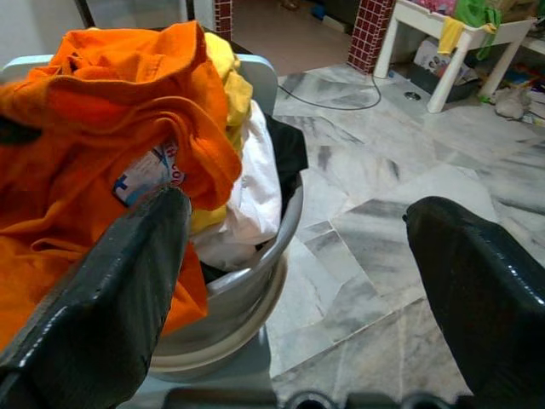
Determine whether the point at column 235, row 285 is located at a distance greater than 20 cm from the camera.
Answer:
yes
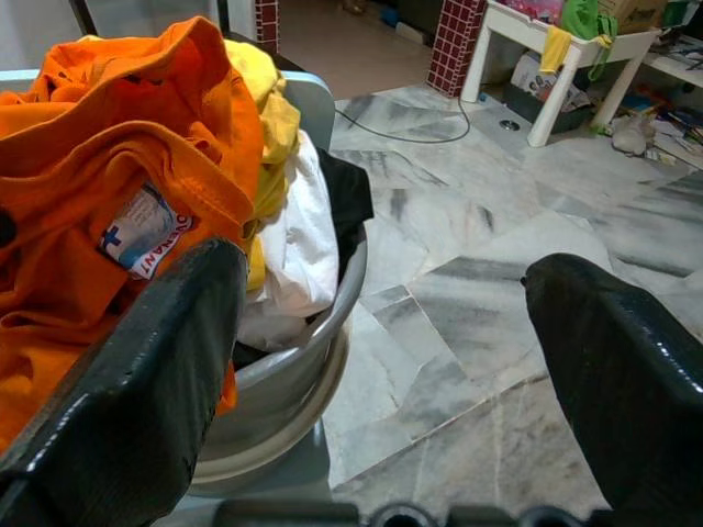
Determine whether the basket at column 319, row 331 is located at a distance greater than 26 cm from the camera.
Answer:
yes
